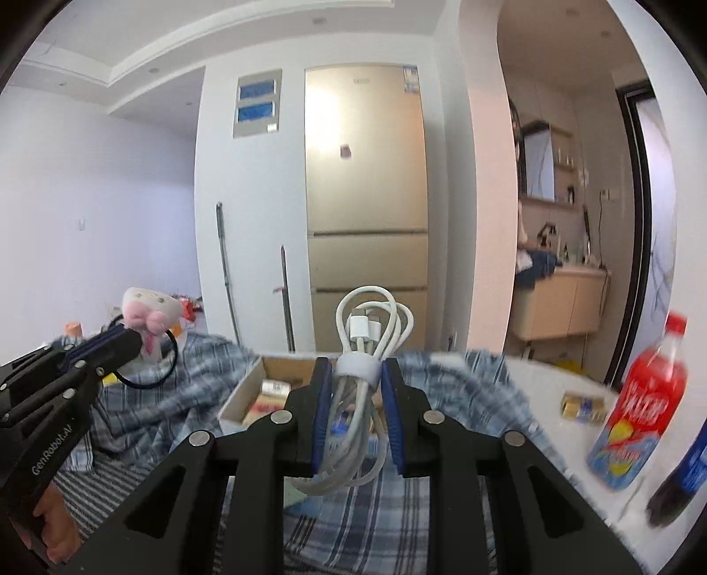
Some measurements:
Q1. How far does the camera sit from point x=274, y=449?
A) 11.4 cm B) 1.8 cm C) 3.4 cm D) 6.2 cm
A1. D) 6.2 cm

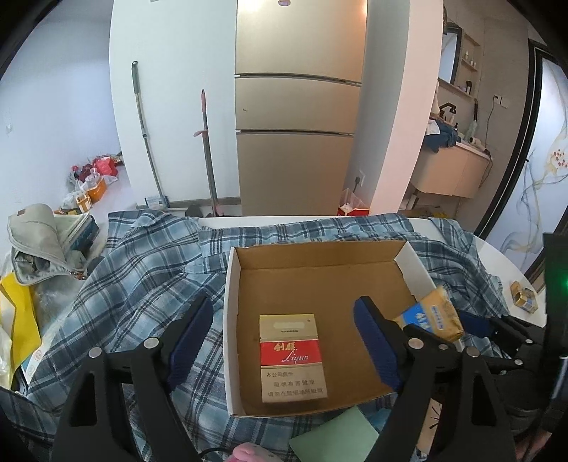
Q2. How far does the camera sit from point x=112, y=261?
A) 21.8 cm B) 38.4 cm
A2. A) 21.8 cm

